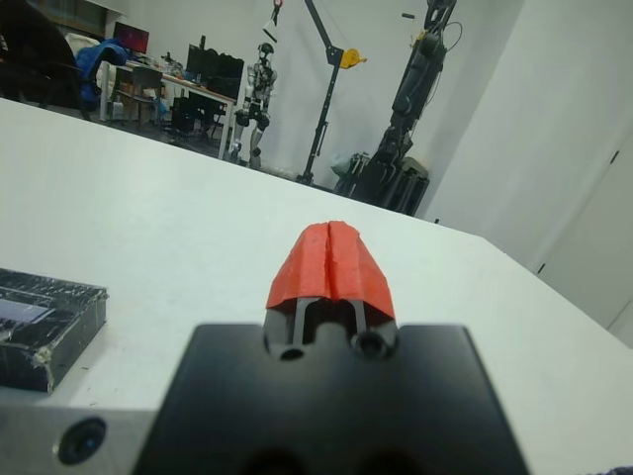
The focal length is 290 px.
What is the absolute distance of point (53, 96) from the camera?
205.6cm

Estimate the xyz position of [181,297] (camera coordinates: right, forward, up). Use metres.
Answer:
(-0.107, 0.218, -0.030)

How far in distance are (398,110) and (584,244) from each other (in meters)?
1.609

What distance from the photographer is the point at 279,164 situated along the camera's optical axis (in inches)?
123.95

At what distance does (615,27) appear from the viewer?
1.869 metres

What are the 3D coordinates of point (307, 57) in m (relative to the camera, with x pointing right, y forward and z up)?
(-0.178, 2.743, 1.850)

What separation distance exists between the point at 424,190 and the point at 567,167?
43.76 inches

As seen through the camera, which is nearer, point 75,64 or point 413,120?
point 413,120

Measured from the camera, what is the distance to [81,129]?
489 millimetres

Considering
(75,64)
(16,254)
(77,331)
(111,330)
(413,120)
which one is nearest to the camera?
(77,331)

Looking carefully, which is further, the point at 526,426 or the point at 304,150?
the point at 304,150

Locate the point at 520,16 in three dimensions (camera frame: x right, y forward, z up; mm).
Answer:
(1471, 2172, 1815)

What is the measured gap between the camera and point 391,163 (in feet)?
6.823

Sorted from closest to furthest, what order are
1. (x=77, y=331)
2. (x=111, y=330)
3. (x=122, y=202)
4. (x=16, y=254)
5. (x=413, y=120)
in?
(x=77, y=331) → (x=111, y=330) → (x=16, y=254) → (x=122, y=202) → (x=413, y=120)

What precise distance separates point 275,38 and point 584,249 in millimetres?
3054

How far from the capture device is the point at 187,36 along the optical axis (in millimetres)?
3240

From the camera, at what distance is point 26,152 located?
13.69 inches

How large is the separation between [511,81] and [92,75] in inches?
130.40

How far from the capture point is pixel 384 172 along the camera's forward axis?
85.17 inches

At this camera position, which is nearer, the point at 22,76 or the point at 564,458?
the point at 564,458

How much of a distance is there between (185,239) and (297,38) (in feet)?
10.206

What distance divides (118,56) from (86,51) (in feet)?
0.744

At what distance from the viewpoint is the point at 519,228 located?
2.371m
